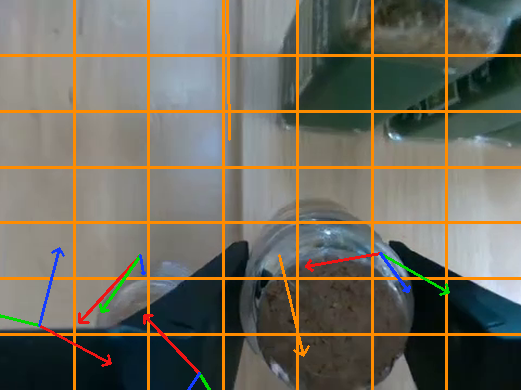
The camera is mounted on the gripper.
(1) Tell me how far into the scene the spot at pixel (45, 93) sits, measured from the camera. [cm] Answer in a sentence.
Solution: The spot at pixel (45, 93) lies at roughly 18.1 cm from the camera.
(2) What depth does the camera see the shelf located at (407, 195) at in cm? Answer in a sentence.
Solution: The range from the camera to the shelf located at (407, 195) is 16.2 cm.
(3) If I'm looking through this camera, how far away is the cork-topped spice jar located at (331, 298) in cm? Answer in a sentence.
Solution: The cork-topped spice jar located at (331, 298) has a depth from the camera of 6.6 cm.
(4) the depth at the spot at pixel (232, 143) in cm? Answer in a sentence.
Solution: The distance between the lens and the spot at pixel (232, 143) is 19.5 cm.
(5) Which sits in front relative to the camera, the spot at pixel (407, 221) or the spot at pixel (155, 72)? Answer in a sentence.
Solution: When the spot at pixel (407, 221) and the spot at pixel (155, 72) are compared by distance to the camera, the closer is the spot at pixel (407, 221).
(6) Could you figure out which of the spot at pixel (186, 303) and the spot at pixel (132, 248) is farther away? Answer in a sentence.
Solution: Of the spot at pixel (186, 303) and the spot at pixel (132, 248), the one with the larger depth is the spot at pixel (132, 248).
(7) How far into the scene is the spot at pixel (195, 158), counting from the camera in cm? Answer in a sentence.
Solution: The scene depth at the spot at pixel (195, 158) is 19.1 cm.
